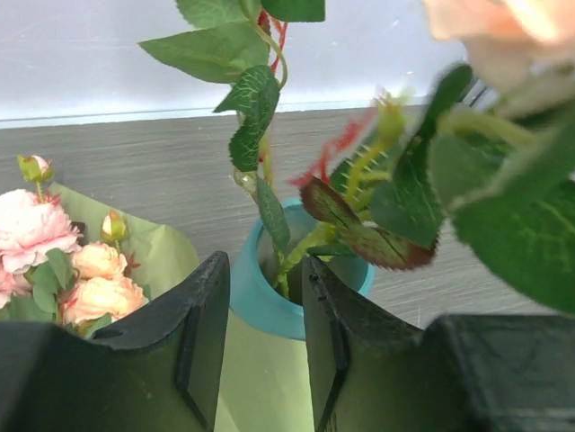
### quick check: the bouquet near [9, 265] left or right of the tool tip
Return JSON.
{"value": "left"}

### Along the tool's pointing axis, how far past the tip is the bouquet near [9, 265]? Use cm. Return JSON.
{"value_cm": 9.3}

